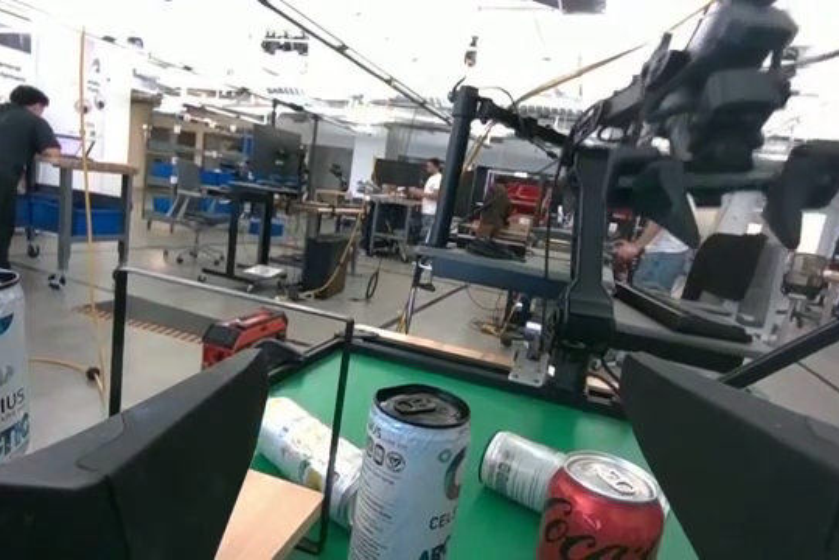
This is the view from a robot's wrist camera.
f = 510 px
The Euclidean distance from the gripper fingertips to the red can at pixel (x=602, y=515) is 22.1 cm.
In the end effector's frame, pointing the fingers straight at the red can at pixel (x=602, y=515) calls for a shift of 10.0 cm right and 15.7 cm down.
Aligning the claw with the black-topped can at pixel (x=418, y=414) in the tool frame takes 0.1 cm left and 9.8 cm down.
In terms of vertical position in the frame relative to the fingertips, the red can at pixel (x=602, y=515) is further down.
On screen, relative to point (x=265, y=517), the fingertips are higher.
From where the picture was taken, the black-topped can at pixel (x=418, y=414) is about 26.4 cm away.
